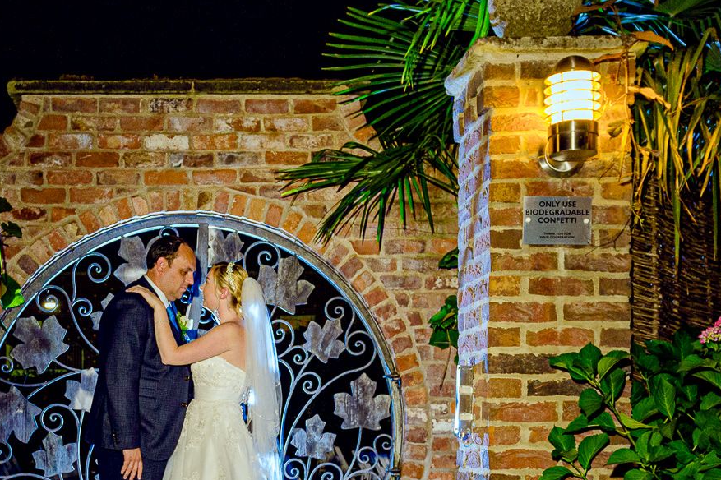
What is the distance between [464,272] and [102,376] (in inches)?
82.0

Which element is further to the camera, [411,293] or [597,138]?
[411,293]

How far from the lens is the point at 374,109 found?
6.29 m

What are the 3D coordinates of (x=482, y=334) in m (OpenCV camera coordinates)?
(0.48, 0.38, 3.86)

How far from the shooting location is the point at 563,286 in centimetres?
385

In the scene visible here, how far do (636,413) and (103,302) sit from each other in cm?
366

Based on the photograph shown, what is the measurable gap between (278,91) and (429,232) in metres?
1.36

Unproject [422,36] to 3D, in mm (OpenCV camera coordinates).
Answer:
(273, -954, 4585)

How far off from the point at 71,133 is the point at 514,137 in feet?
10.7

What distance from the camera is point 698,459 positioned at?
352cm

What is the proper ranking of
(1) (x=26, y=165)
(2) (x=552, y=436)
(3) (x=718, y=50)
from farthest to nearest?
(1) (x=26, y=165) → (3) (x=718, y=50) → (2) (x=552, y=436)

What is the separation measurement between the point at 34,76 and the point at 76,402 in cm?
216

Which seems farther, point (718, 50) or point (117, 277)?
point (117, 277)

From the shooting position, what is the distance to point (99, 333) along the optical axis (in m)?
5.31

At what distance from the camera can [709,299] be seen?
418 centimetres

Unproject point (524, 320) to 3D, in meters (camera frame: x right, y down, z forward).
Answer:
(0.62, 0.32, 3.81)

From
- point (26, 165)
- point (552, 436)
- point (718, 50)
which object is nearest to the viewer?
point (552, 436)

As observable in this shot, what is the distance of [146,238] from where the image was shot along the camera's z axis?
6150 millimetres

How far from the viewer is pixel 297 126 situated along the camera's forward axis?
625 cm

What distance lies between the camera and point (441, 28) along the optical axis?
4553 millimetres

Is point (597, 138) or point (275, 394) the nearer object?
point (597, 138)

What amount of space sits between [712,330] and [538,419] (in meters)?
0.70

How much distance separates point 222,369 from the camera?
5.06m
